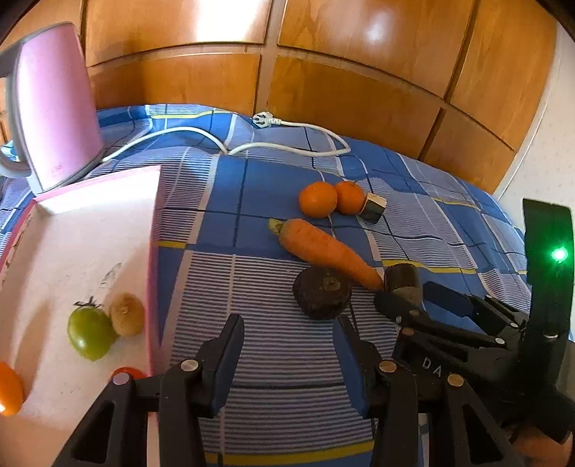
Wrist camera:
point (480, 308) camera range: 13.7 cm
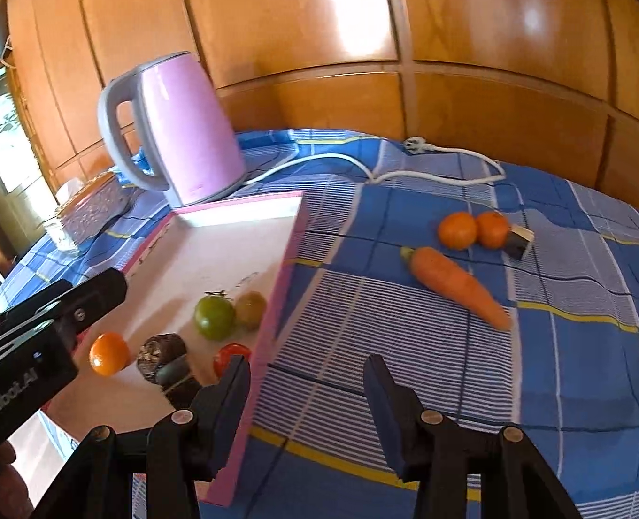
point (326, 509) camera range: 10.9 cm
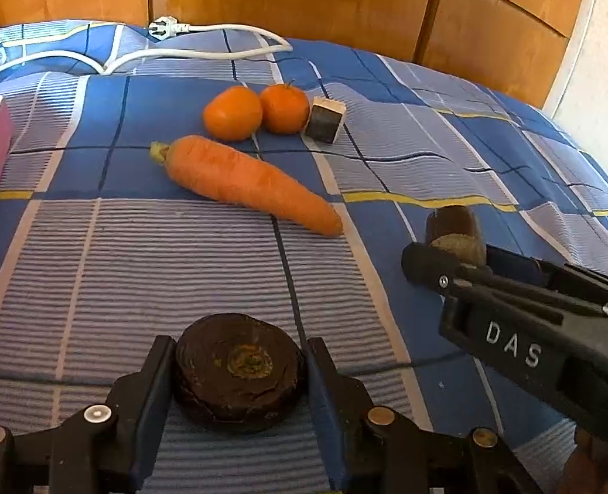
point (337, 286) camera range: 16.2 cm
